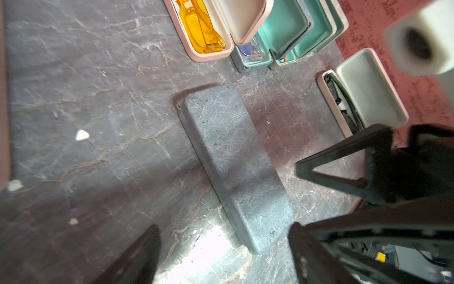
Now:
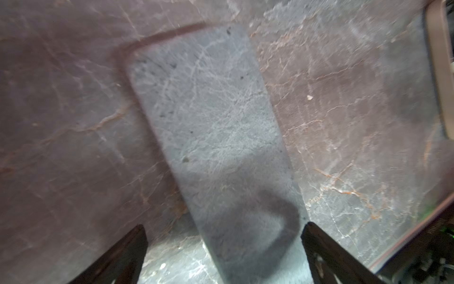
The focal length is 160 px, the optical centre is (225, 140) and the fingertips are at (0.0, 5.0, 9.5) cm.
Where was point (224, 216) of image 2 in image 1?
[236, 175]
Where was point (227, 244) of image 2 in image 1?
[240, 192]
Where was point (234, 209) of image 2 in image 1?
[241, 172]
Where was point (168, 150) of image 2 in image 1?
[206, 139]
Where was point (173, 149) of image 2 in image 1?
[208, 138]
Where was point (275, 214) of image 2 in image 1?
[263, 176]
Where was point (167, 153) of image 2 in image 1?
[206, 140]
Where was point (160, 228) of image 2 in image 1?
[192, 202]
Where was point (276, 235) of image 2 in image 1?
[265, 189]
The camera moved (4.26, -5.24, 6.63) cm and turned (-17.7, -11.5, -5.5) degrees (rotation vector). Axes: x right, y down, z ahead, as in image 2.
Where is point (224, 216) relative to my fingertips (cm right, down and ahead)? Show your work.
In image 1: (236, 175)
Lens distortion: small
With the camera's turn undone = (236, 175) rotated by (17.7, 11.5, 5.5) degrees = (268, 128)
Shift in y = 128 - 216 = -88 px
Pixels from centre = 128 - 140 = -12 px
Depth = (focal length × move down - pixels from centre × move ahead) / shift = (160 × (-5.24) - (-12) × 6.63) / (-88) = (-838.4 - (-79.56)) / (-88) = -758.84 / (-88) = 8.6 cm
Right of the camera ≈ 0.0 cm
Down from the camera ≈ 3.8 cm
From the fingertips = (right, down, depth) - fingertips = (0.0, 3.8, 8.6) - (0.0, 5.0, 9.5) = (0.0, -1.2, -0.9) cm
Between the fingers? maybe
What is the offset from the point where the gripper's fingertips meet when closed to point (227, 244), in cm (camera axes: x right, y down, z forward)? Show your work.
In image 1: (240, 192)
Lens distortion: small
With the camera's turn undone = (240, 192) rotated by (17.7, 11.5, 5.5) degrees = (269, 144)
Shift in y = 144 - 244 = -100 px
Pixels from centre = 144 - 140 = 4 px
Depth = (focal length × move down - pixels from centre × move ahead) / shift = (160 × (-5.24) - 4 × 6.63) / (-100) = (-838.4 - 26.52) / (-100) = -864.92 / (-100) = 8.6 cm
Right of the camera ≈ 0.1 cm
Down from the camera ≈ 5.3 cm
From the fingertips = (right, down, depth) - fingertips = (0.1, 5.3, 8.6) - (0.0, 5.0, 9.5) = (0.1, 0.3, -0.9) cm
Between the fingers? yes
